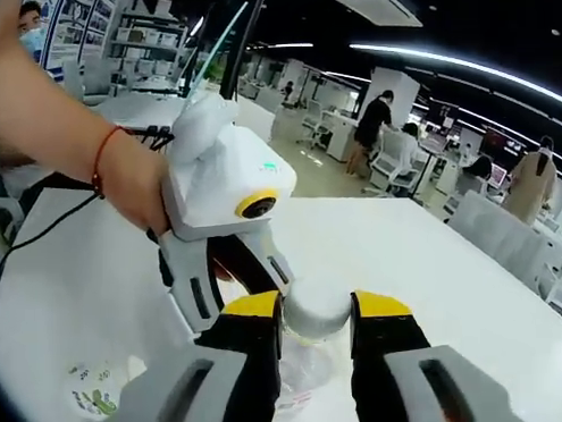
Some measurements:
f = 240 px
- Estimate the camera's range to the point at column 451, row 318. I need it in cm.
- 33 centimeters.
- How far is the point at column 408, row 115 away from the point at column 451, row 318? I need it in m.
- Just about 5.30 meters.
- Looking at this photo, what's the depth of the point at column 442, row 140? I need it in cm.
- 273 centimeters.
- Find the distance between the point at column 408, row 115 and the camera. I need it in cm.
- 442 centimeters, roughly.
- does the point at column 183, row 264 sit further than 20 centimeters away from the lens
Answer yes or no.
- no
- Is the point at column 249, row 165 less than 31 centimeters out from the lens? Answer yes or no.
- yes
